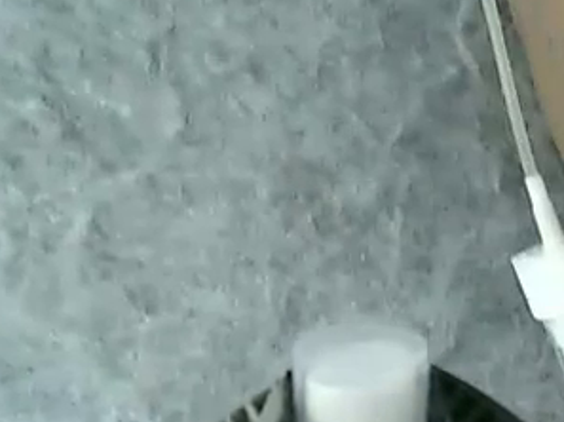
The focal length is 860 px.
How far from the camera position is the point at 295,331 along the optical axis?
0.668 feet

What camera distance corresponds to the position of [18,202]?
213 mm

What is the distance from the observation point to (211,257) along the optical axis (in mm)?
207

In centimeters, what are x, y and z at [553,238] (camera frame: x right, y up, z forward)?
(6.2, -0.6, 19.1)

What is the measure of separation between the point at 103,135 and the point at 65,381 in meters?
0.058

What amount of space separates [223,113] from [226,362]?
0.192 ft

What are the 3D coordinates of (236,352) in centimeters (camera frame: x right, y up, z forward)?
(-1.1, -3.3, 20.4)

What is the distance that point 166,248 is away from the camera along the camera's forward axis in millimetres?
208

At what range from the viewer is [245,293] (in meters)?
0.205

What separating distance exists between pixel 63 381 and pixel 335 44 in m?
0.101

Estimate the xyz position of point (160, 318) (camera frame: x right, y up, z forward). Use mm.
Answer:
(-28, -25, 207)

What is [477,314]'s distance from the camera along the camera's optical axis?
200 millimetres

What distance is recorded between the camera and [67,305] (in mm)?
209

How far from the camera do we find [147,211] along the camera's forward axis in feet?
0.686

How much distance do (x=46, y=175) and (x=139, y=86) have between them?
0.099 feet

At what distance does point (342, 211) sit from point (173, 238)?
40mm

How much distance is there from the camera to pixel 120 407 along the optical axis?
0.206 m

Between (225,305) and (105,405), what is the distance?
3.6cm
